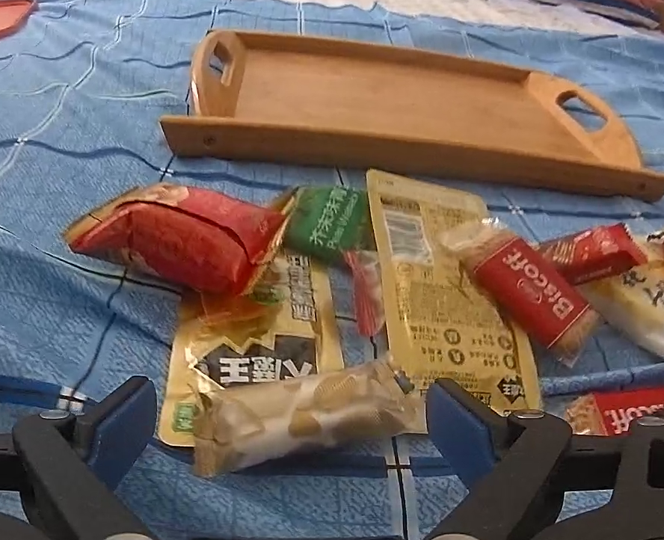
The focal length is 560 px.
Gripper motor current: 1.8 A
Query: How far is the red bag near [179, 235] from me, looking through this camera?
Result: 21.6 centimetres
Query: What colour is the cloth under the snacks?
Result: Blue with dark and white lines
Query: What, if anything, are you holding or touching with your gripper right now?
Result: I don't appear to be holding anything, though a wrapped snack bar lies between my open fingers.
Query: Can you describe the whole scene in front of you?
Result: A pile of packaged snacks, including gold pouches, red packets and Biscoff biscuits, lies on a blue patterned cloth. Behind the snacks is an empty wooden tray with a cut-out handle at each end. My two gripper fingers are visible at the bottom of the view.
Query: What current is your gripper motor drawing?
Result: My gripper motor is drawing 1.8 A.
